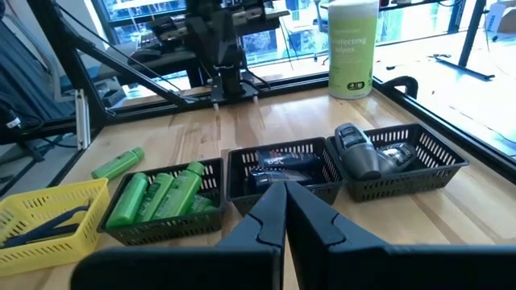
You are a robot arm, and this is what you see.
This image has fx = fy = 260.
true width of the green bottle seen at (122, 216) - 1.1 inches
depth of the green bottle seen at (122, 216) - 12.2 inches
